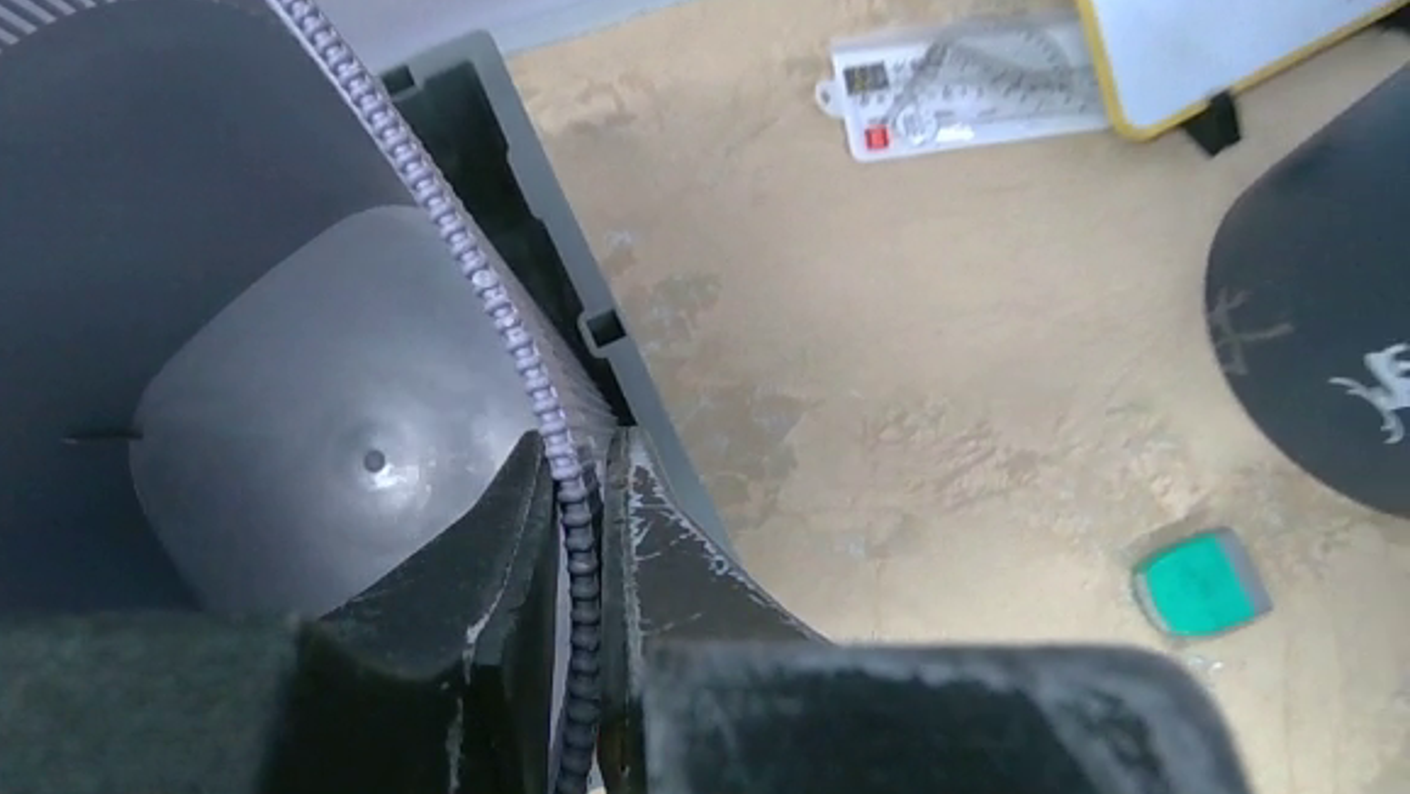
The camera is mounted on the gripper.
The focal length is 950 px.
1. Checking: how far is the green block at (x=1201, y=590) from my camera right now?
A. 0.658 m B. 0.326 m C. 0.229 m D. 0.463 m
D
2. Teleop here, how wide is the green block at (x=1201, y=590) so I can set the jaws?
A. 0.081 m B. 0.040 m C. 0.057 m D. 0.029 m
C
